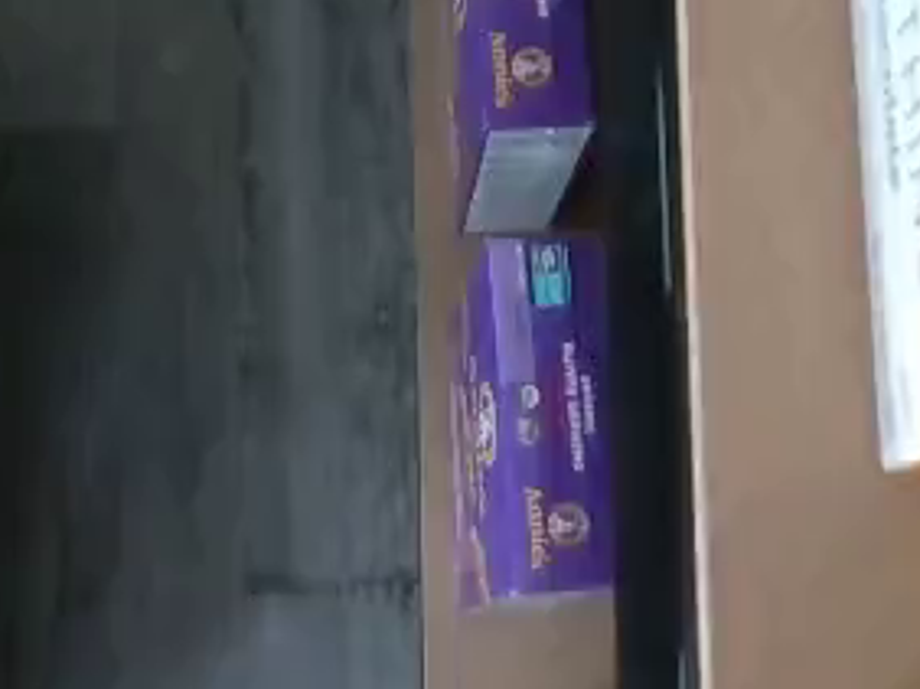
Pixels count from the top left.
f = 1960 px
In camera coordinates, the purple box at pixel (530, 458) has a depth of 75 centimetres.
